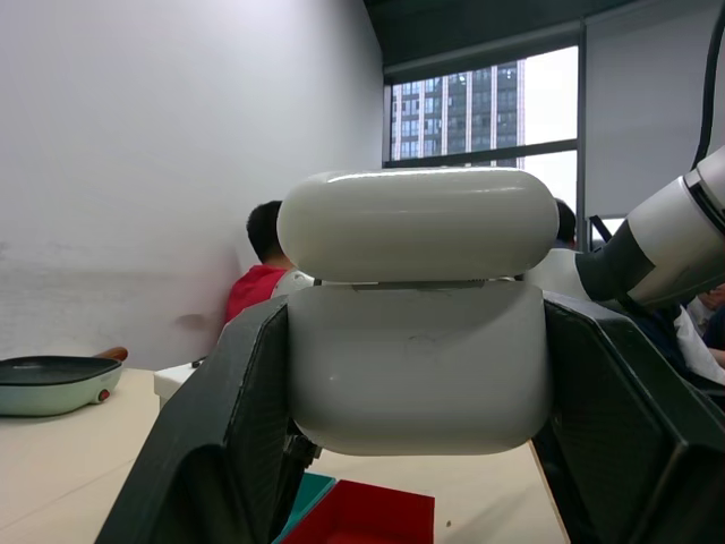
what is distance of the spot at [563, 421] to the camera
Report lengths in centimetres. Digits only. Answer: 8
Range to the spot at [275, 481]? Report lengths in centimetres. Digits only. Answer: 8
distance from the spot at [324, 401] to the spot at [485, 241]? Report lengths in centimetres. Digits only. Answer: 4
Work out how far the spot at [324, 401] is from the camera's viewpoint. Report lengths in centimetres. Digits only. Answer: 8
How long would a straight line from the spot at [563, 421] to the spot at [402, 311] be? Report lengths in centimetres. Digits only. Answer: 4
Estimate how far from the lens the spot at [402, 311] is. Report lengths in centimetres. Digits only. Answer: 9
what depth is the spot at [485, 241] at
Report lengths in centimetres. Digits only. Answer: 8
